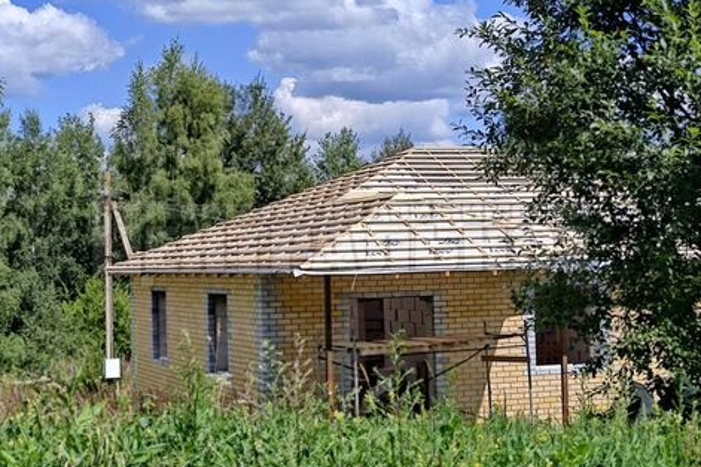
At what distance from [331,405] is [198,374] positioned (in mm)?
1357

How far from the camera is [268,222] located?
19.1m

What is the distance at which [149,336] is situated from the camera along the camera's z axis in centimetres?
2156

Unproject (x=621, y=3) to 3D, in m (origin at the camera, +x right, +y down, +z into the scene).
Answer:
(2.11, -1.79, 8.31)

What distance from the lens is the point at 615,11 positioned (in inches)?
330

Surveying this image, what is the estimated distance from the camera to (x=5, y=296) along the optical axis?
2675cm

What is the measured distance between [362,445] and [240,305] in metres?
12.1

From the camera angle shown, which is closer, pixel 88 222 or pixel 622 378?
pixel 622 378

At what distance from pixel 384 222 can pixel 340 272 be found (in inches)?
71.0

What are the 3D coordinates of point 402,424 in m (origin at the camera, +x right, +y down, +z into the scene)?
(0.23, 0.85, 4.72)

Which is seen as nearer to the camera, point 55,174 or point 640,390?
point 640,390

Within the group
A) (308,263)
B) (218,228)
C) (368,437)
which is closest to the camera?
(368,437)

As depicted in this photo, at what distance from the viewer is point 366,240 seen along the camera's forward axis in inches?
575

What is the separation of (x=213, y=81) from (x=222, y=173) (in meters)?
3.36

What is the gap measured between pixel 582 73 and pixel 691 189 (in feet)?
3.88

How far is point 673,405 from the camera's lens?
26.6 feet

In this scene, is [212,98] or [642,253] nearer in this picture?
[642,253]

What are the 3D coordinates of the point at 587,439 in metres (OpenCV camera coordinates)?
(1.25, 1.09, 5.63)

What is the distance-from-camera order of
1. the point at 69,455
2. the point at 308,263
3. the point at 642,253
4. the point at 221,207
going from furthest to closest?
the point at 221,207 → the point at 308,263 → the point at 642,253 → the point at 69,455

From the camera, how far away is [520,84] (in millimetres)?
8621

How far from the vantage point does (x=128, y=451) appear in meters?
4.15

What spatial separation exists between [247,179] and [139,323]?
1545 cm

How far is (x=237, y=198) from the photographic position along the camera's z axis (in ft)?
120
